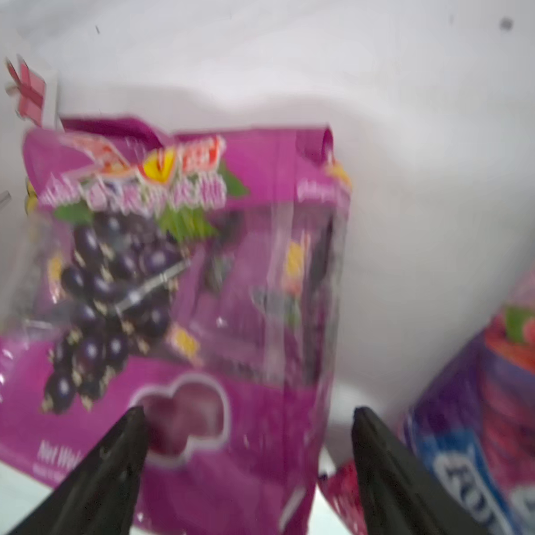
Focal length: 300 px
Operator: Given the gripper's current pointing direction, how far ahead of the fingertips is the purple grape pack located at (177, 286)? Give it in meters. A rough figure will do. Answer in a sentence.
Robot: Projected onto the approach axis, the distance from the fingertips to the purple grape pack located at (177, 286) comes to 0.03m.
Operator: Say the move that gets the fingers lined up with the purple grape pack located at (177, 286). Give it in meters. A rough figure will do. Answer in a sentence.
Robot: Getting the TCP in line with the purple grape pack located at (177, 286) takes 0.02m left and 0.03m up.
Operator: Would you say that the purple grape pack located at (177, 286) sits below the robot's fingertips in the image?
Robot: No.
